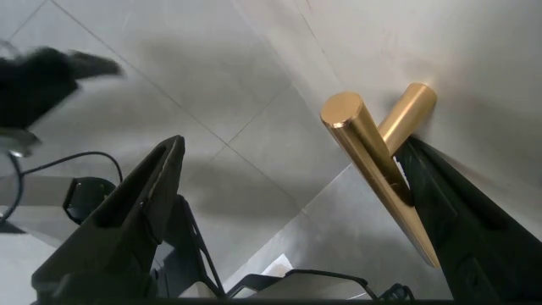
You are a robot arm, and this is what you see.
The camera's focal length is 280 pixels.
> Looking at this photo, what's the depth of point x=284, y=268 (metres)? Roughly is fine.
0.82 m
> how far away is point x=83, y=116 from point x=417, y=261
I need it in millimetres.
766 mm
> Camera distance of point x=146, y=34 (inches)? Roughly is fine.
18 in
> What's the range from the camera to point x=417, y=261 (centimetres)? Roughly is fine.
64 cm
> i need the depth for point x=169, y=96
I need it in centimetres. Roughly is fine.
53 cm
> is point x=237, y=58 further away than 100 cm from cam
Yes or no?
no
